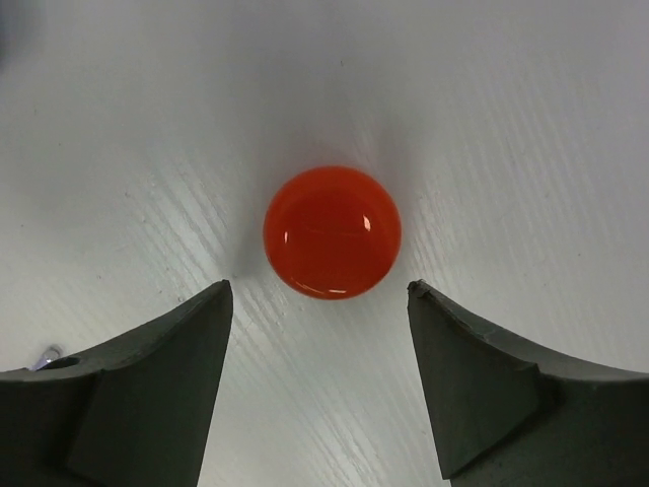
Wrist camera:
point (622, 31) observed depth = 0.132 m
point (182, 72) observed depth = 0.134 m
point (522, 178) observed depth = 0.149 m
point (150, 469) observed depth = 0.081 m
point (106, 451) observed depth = 0.066 m
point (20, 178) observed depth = 0.145 m
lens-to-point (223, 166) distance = 0.146 m
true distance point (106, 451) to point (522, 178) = 0.152 m
